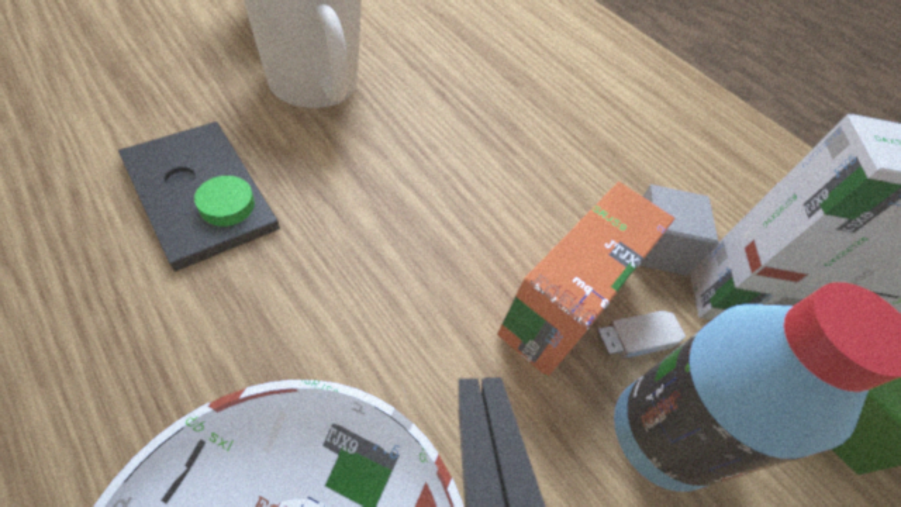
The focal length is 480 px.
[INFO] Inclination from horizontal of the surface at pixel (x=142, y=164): 0 degrees
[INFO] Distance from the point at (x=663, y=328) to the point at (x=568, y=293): 9 cm
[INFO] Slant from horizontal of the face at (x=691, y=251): 90 degrees
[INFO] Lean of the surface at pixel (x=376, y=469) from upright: 54 degrees
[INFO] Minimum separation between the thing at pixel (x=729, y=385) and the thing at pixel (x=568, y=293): 3 cm
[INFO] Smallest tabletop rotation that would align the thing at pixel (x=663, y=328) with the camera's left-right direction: 15 degrees
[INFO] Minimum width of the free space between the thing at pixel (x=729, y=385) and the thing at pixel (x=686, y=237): 7 cm
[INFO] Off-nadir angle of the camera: 35 degrees
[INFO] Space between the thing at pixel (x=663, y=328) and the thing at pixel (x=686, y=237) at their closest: 3 cm
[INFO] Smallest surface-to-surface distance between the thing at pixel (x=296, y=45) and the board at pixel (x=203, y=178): 5 cm
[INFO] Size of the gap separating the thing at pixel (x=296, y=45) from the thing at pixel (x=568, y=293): 16 cm
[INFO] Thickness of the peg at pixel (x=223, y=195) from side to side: 3 cm
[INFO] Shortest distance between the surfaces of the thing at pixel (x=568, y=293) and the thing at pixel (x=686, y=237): 1 cm
